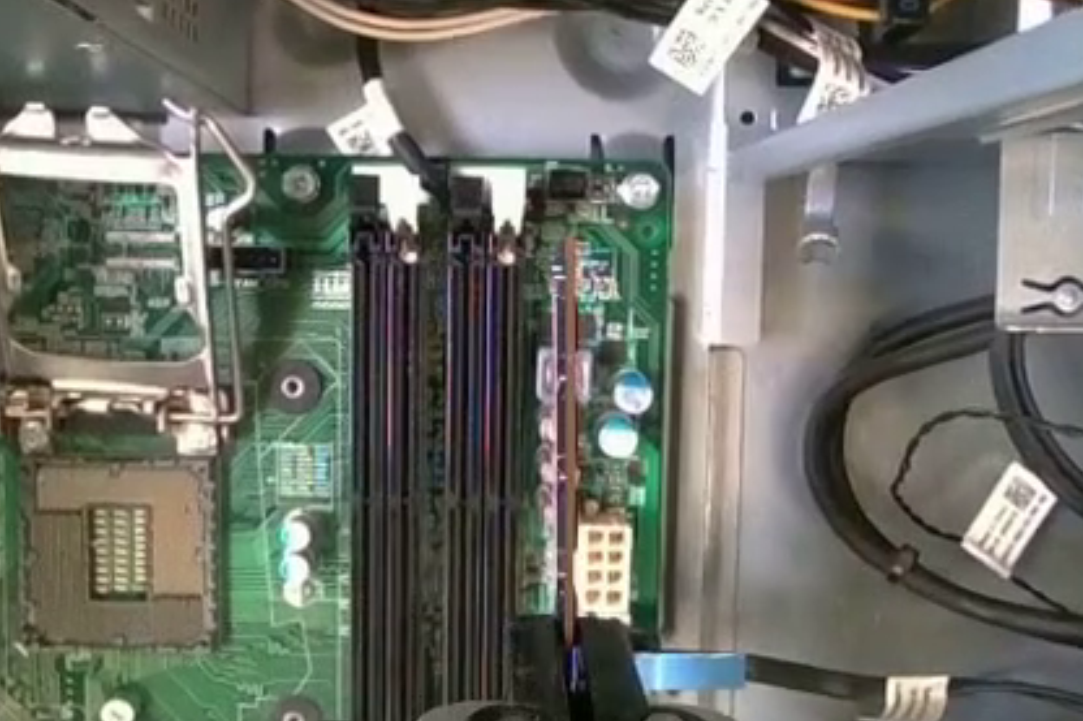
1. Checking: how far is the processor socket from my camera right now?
0.223 metres
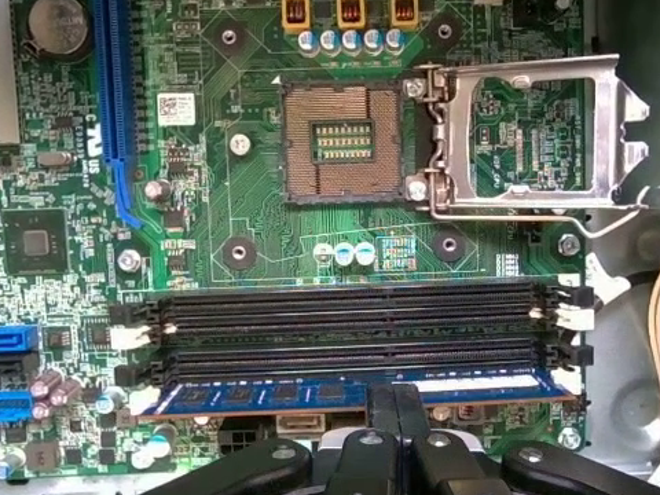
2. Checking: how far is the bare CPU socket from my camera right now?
0.191 metres
